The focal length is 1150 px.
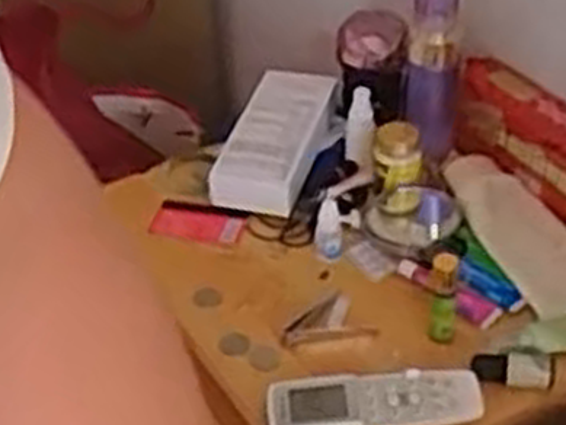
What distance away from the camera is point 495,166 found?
105.7 centimetres

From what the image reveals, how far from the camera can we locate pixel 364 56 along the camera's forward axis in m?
1.10

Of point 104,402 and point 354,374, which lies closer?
point 104,402

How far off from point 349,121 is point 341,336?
0.814 ft

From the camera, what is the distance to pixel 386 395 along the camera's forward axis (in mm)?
857

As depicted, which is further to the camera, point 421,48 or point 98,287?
point 421,48

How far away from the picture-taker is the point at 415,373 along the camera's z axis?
2.846 ft

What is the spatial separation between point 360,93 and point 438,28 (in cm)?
9.7

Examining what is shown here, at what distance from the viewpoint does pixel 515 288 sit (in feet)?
3.12

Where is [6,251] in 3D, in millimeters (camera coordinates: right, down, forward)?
(-93, 13, 381)

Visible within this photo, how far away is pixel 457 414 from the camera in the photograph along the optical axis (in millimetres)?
848

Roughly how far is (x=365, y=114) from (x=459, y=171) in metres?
0.10

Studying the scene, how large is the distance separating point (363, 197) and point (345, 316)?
156 mm

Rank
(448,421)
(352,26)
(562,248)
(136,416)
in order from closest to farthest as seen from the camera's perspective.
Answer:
1. (136,416)
2. (448,421)
3. (562,248)
4. (352,26)

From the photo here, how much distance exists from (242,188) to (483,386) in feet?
0.97

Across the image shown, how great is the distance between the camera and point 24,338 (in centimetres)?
37.3

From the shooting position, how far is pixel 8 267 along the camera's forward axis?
380mm

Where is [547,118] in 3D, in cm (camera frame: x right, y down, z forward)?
(22.9, -8.1, 102.3)

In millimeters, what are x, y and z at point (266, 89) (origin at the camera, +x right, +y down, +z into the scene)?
(-16, -119, 1120)

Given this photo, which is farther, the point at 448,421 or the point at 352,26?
the point at 352,26

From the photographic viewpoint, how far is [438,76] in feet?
3.42

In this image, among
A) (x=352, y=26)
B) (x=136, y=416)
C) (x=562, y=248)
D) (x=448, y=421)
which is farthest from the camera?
(x=352, y=26)

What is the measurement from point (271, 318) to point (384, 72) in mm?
279
